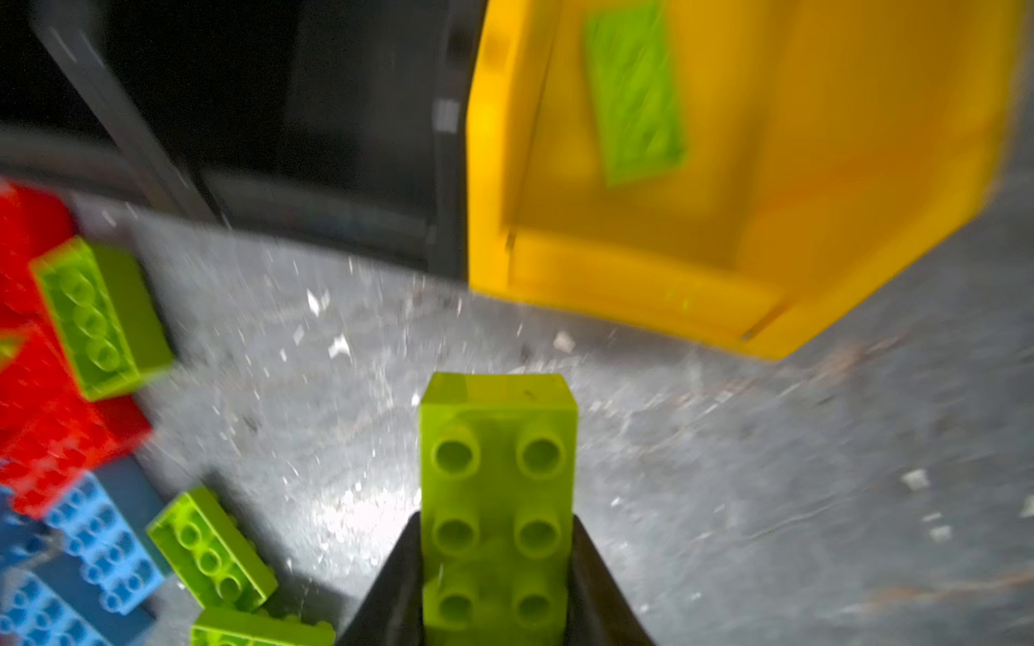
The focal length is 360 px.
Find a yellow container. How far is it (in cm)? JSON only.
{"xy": [845, 104], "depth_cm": 11.6}
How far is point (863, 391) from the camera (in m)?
0.158
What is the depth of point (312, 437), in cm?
18.7
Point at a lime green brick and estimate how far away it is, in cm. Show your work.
Location: (195, 534)
Edges: (171, 503), (254, 609)
Apparent size = √((254 - 171)² + (609 - 503)²) = 135 px
Physical size ≈ 6.6 cm
Distance from the camera = focal length · physical size / apparent size = 360 · 6.6 / 135 = 17.6 cm
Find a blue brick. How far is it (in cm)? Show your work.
Location: (102, 514)
Edges: (82, 478), (154, 589)
Apparent size = √((154 - 82)² + (589 - 478)²) = 132 px
Physical size ≈ 6.3 cm
Distance from the camera = focal length · physical size / apparent size = 360 · 6.3 / 132 = 17.2 cm
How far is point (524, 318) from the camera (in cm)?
17.2
